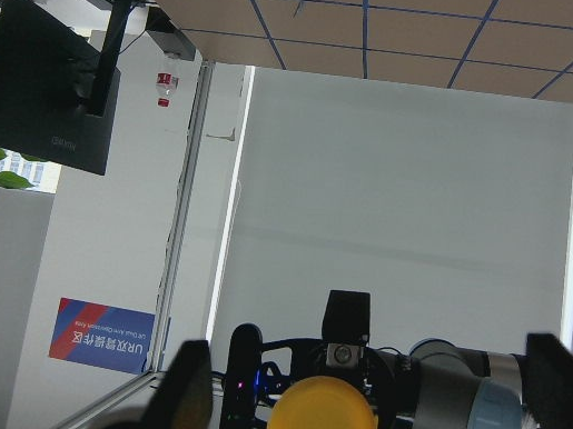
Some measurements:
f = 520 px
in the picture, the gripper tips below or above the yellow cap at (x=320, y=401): above
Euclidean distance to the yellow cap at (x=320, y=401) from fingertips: 75 millimetres
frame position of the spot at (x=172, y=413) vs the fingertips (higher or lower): lower
